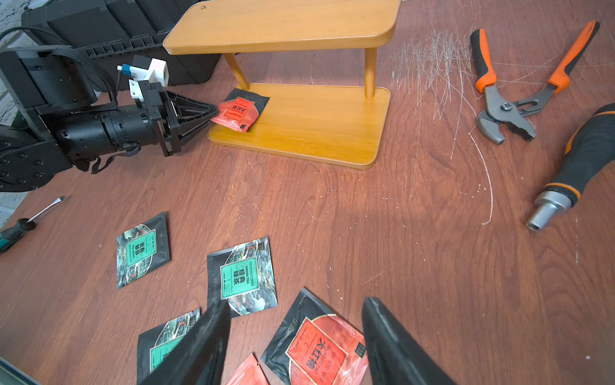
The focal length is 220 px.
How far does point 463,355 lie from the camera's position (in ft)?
0.633

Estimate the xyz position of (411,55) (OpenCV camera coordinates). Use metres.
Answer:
(0.196, -0.212, 0.368)

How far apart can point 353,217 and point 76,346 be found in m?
0.402

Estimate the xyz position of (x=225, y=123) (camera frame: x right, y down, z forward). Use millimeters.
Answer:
(-122, -105, 372)

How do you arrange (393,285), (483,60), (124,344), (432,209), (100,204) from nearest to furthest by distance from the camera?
(393,285) → (432,209) → (124,344) → (483,60) → (100,204)

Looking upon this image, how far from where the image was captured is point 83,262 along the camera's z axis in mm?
351

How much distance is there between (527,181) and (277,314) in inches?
12.32

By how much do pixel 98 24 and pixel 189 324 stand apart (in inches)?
21.24

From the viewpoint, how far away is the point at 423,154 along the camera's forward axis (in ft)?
0.933

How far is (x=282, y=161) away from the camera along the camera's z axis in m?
0.335

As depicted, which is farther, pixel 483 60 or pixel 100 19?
pixel 100 19

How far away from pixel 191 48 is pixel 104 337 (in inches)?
14.56

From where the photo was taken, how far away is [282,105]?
0.380 m

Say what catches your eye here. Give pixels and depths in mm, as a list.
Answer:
- red tea bag (237, 111): 383 mm
- table (332, 213): 280 mm
- shelf (283, 20): 239 mm

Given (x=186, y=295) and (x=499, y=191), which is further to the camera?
(x=186, y=295)

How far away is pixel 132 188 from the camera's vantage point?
15.66 inches

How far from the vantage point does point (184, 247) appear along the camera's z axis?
1.028ft

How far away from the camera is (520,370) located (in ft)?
0.594
